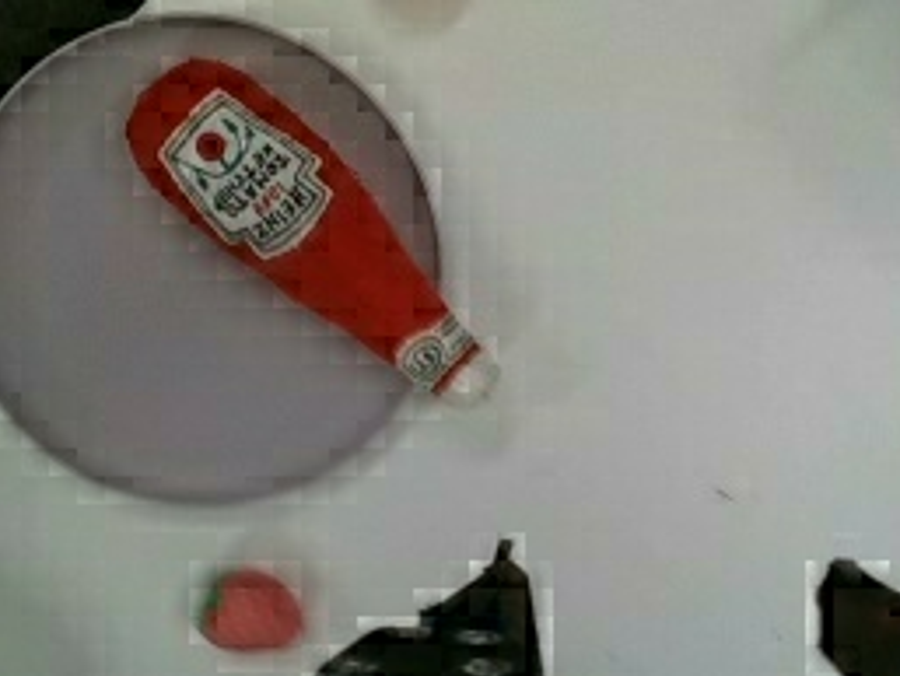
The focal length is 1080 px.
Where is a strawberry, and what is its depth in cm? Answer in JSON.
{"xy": [250, 611], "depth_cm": 53.9}
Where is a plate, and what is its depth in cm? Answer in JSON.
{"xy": [89, 352], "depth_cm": 54.2}
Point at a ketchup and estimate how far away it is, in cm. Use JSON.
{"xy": [292, 218], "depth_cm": 50.4}
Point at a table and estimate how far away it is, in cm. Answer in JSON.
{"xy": [796, 316], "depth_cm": 56.6}
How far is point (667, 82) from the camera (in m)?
0.562
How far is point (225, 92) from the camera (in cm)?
50.0
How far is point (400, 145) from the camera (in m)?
0.533
